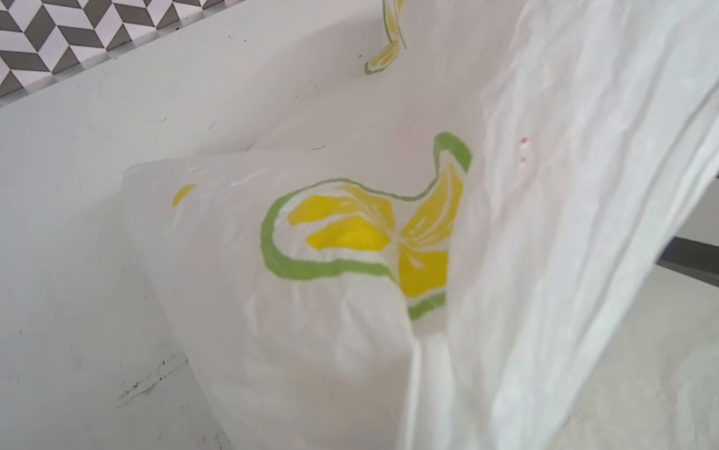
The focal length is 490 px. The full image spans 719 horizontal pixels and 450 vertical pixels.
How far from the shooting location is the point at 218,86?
0.43m

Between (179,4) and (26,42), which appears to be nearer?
(26,42)

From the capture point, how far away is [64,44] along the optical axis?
1.494 ft

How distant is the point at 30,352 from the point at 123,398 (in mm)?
69

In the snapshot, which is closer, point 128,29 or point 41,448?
point 41,448

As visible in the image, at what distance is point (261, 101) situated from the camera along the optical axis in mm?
413

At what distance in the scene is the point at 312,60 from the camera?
43.5cm

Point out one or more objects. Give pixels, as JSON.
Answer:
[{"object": "bag", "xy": [597, 85]}]

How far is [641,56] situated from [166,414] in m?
0.29

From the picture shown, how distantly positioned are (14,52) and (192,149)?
0.636 feet

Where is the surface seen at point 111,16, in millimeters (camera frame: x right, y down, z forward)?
(-228, -183, 463)

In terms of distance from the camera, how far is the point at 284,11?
0.47m

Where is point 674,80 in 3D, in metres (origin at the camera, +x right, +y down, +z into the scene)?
(0.064, -0.027, 0.090)

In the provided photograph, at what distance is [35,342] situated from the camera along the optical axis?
12.70 inches

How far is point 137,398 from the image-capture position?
301 millimetres

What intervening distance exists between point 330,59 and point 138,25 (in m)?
0.20

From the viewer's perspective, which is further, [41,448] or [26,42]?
[26,42]

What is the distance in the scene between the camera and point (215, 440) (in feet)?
0.94
